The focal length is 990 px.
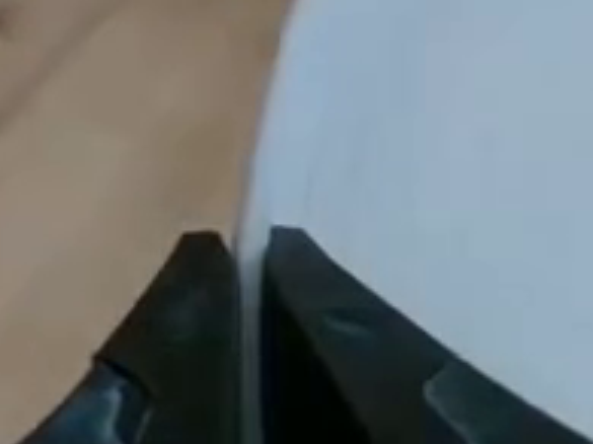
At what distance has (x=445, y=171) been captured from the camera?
0.440 ft

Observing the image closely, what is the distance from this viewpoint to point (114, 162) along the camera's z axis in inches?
14.69

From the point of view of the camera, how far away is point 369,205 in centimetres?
12.9

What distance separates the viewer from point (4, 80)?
349 millimetres

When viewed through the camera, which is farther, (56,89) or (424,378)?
(56,89)

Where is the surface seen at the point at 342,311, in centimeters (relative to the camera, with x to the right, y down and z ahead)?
(0.3, 0.7, 8.5)

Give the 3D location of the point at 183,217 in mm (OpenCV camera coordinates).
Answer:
(-45, -2, 389)

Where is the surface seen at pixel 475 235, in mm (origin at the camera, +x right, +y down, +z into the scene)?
(23, 1, 137)

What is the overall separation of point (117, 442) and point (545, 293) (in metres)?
0.091

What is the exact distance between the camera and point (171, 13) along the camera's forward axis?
399mm

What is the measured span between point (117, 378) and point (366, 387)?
1.8cm

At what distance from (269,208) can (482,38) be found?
43mm

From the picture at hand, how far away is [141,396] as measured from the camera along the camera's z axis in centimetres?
6.9

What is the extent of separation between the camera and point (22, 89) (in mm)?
353

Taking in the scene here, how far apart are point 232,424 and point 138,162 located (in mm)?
319

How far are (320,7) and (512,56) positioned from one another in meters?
0.033

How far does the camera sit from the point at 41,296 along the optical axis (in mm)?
347

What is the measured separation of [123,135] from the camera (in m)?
0.377

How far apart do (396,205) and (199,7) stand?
296mm
